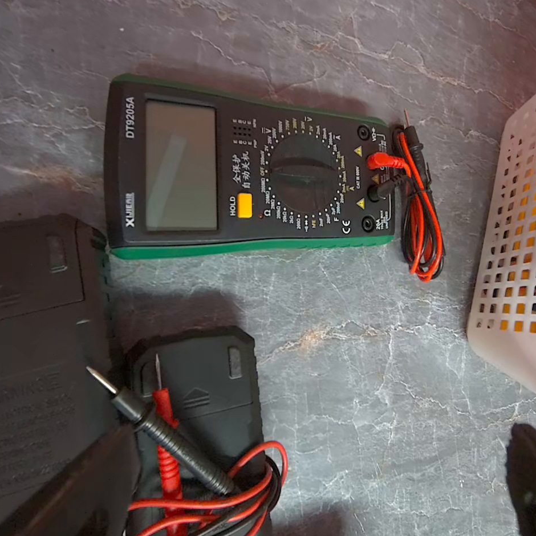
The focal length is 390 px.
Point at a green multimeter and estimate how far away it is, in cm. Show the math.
Location: (248, 167)
Endpoints: (104, 167), (371, 160)
Span in pixels = sqrt((371 - 104)^2 + (167 - 160)^2) = 267 px
Actual span: about 15.0 cm
Distance = focal length * actual span / span in pixels = 390 * 15.0 / 267 = 21.9 cm
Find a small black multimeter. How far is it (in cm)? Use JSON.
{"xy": [201, 398], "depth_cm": 18.4}
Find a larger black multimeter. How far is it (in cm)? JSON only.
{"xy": [6, 362], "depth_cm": 14.6}
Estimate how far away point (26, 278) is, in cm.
15.3
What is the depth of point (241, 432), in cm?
18.9
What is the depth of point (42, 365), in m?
0.148
